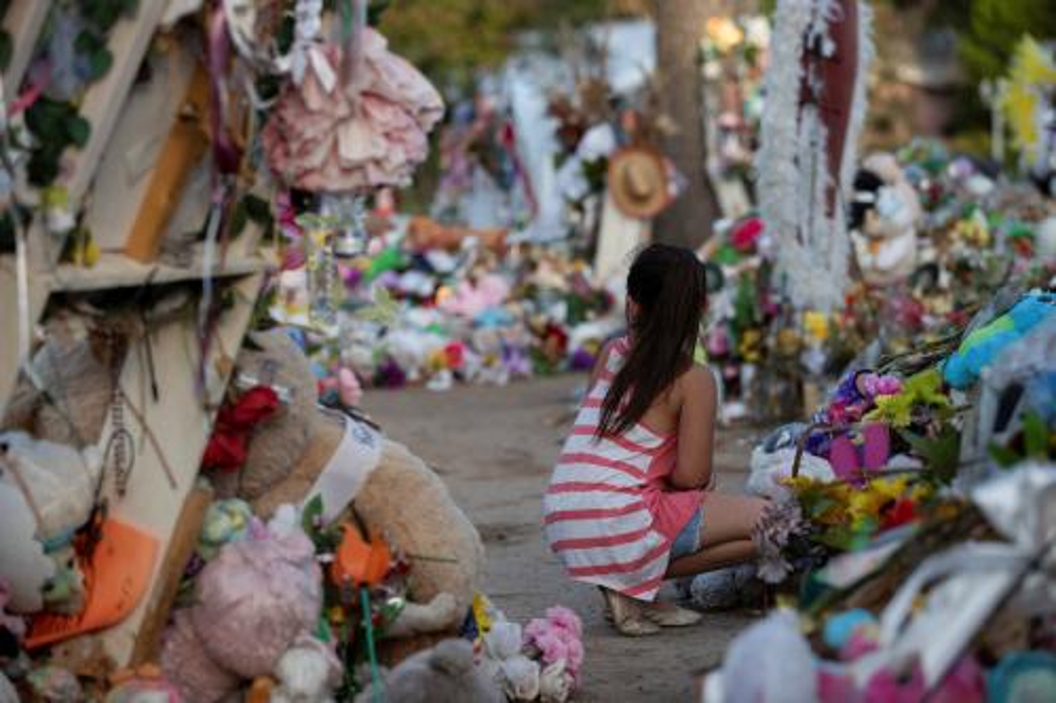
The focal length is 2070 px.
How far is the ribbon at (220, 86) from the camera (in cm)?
415.2
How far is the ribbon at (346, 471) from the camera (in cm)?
480.1
